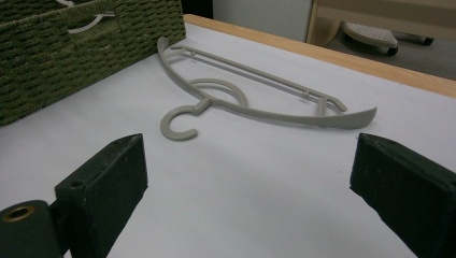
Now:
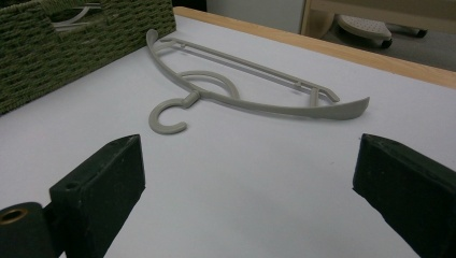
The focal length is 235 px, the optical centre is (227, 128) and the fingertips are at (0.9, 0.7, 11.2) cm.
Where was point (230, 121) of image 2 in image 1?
[240, 129]
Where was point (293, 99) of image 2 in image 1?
[301, 108]
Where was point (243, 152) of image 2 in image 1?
[252, 159]
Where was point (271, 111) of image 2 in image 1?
[280, 119]
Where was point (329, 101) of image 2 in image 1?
[337, 111]
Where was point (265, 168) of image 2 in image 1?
[273, 175]
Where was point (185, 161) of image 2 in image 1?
[196, 167]
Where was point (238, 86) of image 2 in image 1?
[247, 94]
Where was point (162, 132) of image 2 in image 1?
[174, 139]
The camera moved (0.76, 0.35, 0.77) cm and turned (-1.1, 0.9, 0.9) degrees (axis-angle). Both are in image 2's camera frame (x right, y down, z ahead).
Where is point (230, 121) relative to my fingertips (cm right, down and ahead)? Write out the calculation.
In image 1: (240, 129)
Lens distortion: small
Without the rotation = (240, 129) rotated by (1.1, -0.9, -0.9) degrees = (236, 124)
Disparity in x = 236 - 230 = 6 px, too small to triangulate
Depth by eye ≈ 30.4 cm
Right of the camera = (x - centre x) * depth / focal length = (230 - 227) * 30.4 / 235 = 0.4 cm
Down from the camera = (y - centre y) * depth / focal length = (121 - 128) * 30.4 / 235 = -0.9 cm
Offset = (right, down, depth) - fingertips = (0.4, -0.9, 30.4) - (0.9, 0.7, 11.2) = (-0.5, -1.6, 19.2) cm
Would closing now pinch that exact spot? no
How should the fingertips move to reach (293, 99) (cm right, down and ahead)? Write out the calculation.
In image 1: (301, 108)
Lens distortion: small
Without the rotation = (301, 108) rotated by (1.1, -0.9, -0.9) degrees = (297, 102)
Disparity in x = 297 - 293 = 4 px, too small to triangulate
Depth by eye ≈ 32.9 cm
Right of the camera = (x - centre x) * depth / focal length = (293 - 227) * 32.9 / 235 = 9.2 cm
Down from the camera = (y - centre y) * depth / focal length = (99 - 128) * 32.9 / 235 = -4.1 cm
Offset = (right, down, depth) - fingertips = (9.2, -4.1, 32.9) - (0.9, 0.7, 11.2) = (8.3, -4.8, 21.7) cm
Would closing now pinch that exact spot? no
